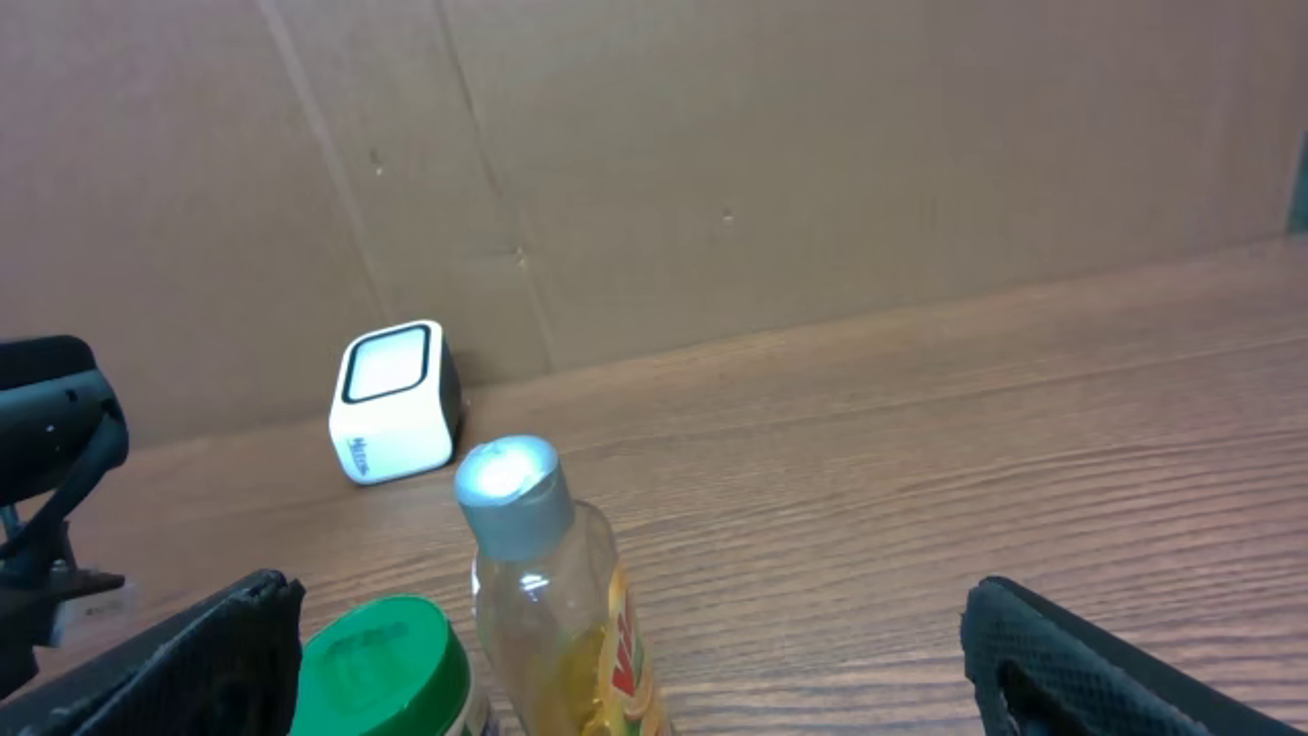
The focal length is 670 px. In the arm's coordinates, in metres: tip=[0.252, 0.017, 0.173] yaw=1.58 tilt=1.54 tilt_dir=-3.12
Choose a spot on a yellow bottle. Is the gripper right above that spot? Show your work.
Yellow bottle: at (556, 612)
Spot straight below the gripper: below the image
Gap right in the image ≈ -0.043 m
Gap up in the image ≈ 0.071 m
Image right, in the arm's axes = (cos(yaw), sin(yaw)) = (cos(1.58), sin(1.58)) = (-0.009, 1.000)
Image up, in the arm's axes = (-sin(yaw), cos(yaw)) = (-1.000, -0.009)
Move = gap right × image right + gap up × image up = -0.043 × (-0.009, 1.000) + 0.071 × (-1.000, -0.009) = (-0.071, -0.044) m
New position = tip + move = (0.252, 0.017) + (-0.071, -0.044) = (0.181, -0.027) m
Length of the move = √((-0.071)² + (-0.044)²) = 0.084 m
Lined up (within 0.02 m)? 0.084 ≥ 0.02, so no
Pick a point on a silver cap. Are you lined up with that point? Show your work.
Silver cap: at (511, 487)
Spot straight below the gripper: below the image
Gap right in the image ≈ -0.045 m
Gap up in the image ≈ 0.078 m
Image right, in the arm's axes = (cos(yaw), sin(yaw)) = (cos(1.58), sin(1.58)) = (-0.009, 1.000)
Image up, in the arm's axes = (-sin(yaw), cos(yaw)) = (-1.000, -0.009)
Move = gap right × image right + gap up × image up = -0.045 × (-0.009, 1.000) + 0.078 × (-1.000, -0.009) = (-0.078, -0.046) m
New position = tip + move = (0.252, 0.017) + (-0.078, -0.046) = (0.174, -0.029) m
Length of the move = √((-0.078)² + (-0.046)²) = 0.091 m
Lined up (within 0.02 m)? 0.091 ≥ 0.02, so no
